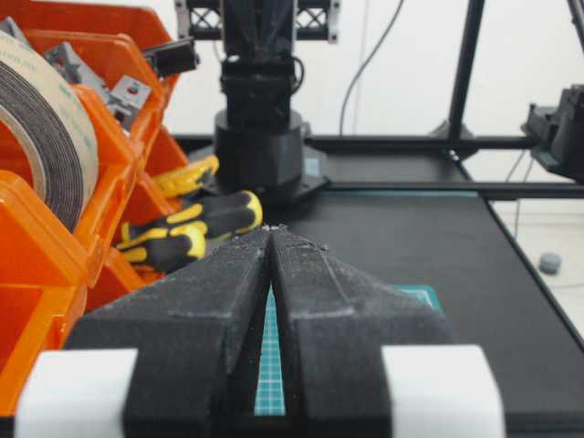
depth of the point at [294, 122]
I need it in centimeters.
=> 77.1 centimeters.
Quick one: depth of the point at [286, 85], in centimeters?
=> I'd say 72.1 centimeters.
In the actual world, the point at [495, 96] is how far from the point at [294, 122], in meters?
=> Estimated: 1.314 meters.
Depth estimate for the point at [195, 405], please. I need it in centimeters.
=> Roughly 7.6 centimeters.
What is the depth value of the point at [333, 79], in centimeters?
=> Around 179.0 centimeters.
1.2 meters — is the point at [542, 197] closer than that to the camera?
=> yes
